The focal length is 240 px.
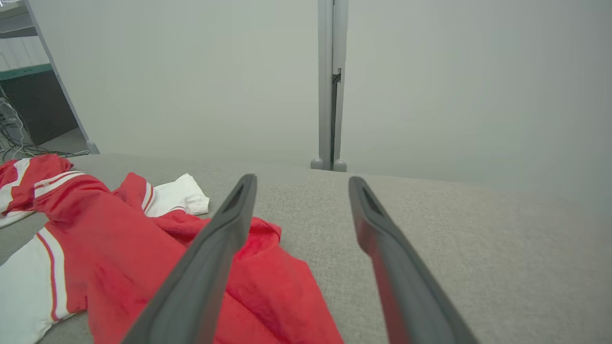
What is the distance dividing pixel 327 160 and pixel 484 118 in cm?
40.6

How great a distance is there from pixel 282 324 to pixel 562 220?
0.372 metres

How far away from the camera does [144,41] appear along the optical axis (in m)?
0.655

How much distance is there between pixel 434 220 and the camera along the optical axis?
28.6 centimetres

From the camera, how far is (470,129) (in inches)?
22.03

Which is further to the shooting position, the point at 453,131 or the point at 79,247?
the point at 453,131

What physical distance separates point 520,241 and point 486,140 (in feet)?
1.318

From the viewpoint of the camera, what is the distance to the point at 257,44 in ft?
1.924

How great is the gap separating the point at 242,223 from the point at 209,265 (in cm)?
2.0

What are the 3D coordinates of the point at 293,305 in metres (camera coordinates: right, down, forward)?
(-0.008, 0.095, 0.160)

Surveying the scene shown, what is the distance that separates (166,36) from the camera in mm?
631

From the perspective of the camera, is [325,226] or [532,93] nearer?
[325,226]

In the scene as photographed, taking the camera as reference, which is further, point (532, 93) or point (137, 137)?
point (137, 137)

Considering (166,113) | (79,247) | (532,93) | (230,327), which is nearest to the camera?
(230,327)

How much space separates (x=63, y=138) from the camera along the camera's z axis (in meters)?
1.614

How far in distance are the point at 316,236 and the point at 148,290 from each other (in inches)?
6.46

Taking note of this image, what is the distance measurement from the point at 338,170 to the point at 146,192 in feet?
1.631

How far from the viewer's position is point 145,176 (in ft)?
1.328

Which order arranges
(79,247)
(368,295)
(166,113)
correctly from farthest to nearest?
(166,113)
(79,247)
(368,295)

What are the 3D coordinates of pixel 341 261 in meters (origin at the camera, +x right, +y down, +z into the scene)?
(0.038, 0.094, 0.234)

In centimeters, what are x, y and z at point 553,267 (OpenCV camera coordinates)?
(25.4, 10.1, 22.1)

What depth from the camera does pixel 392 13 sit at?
0.486m

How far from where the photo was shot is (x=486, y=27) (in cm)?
45.8
